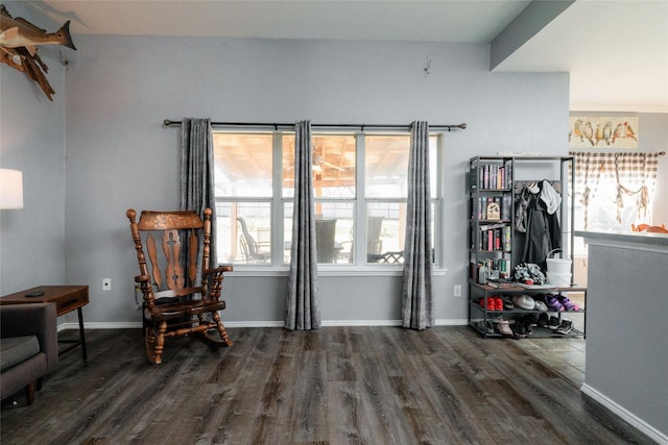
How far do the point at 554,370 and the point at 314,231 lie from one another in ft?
7.48

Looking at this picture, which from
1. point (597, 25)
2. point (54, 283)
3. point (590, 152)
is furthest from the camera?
point (590, 152)

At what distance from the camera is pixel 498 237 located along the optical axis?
11.5ft

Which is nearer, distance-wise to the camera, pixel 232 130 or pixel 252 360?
pixel 252 360

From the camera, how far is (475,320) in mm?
3650

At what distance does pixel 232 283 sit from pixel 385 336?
1.62 meters

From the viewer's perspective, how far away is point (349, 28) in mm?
3371

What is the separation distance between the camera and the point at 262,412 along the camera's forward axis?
207 centimetres

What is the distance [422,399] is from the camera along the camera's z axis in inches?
86.9

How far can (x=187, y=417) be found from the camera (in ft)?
6.57

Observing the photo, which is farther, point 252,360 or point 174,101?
point 174,101

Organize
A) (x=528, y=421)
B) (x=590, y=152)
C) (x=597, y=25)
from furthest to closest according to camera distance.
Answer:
(x=590, y=152) > (x=597, y=25) > (x=528, y=421)

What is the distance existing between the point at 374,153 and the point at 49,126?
316 centimetres

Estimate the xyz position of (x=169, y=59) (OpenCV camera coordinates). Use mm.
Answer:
(-1652, -1637, 3529)

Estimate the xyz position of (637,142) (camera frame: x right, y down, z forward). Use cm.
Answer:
(452, -120, 523)

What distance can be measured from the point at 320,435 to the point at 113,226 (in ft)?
9.64

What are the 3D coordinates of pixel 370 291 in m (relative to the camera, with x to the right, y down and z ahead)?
(0.38, 0.72, 3.66)

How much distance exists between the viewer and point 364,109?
11.8ft

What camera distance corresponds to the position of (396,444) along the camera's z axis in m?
1.77

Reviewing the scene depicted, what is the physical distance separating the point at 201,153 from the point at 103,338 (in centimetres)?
196

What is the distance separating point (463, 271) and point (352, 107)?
2.06m

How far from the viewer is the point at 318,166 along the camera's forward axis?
374cm

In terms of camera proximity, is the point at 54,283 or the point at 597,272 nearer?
the point at 597,272
